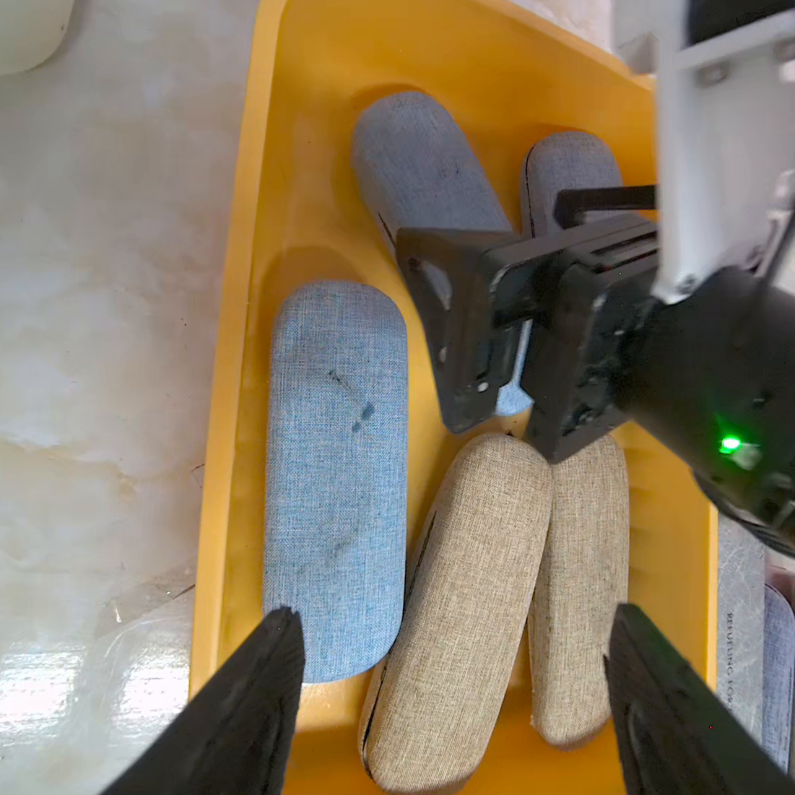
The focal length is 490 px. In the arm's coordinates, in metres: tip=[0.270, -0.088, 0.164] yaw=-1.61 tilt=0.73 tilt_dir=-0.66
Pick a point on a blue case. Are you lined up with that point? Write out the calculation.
Blue case: at (336, 474)
Going straight down, the gripper lands at: (315, 529)
Error right in the image ≈ 0.007 m
Error up in the image ≈ 0.020 m
Image right, in the arm's axes = (cos(yaw), sin(yaw)) = (cos(-1.61), sin(-1.61)) = (-0.039, -0.999)
Image up, in the arm's axes = (-sin(yaw), cos(yaw)) = (0.999, -0.039)
Move = error right * image right + error up * image up = 0.007 * (-0.039, -0.999) + 0.020 * (0.999, -0.039) = (0.020, -0.008) m
Target = tip + move = (0.270, -0.088) + (0.020, -0.008) = (0.290, -0.096) m
Distance to move = sqrt(0.020^2 + (-0.008)^2) = 0.022 m
Lined up (within 0.02 m)? 0.022 >= 0.02, so no
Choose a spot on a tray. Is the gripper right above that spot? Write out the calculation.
Tray: at (231, 398)
Going straight down, the gripper lands at: (315, 529)
Error right in the image ≈ -0.036 m
Error up in the image ≈ 0.048 m
Image right, in the arm's axes = (cos(yaw), sin(yaw)) = (cos(-1.61), sin(-1.61)) = (-0.039, -0.999)
Image up, in the arm's axes = (-sin(yaw), cos(yaw)) = (0.999, -0.039)
Move = error right * image right + error up * image up = -0.036 * (-0.039, -0.999) + 0.048 * (0.999, -0.039) = (0.049, 0.034) m
Target = tip + move = (0.270, -0.088) + (0.049, 0.034) = (0.319, -0.054) m
Distance to move = sqrt(0.049^2 + 0.034^2) = 0.060 m
Lined up (within 0.02 m)? 0.060 >= 0.02, so no
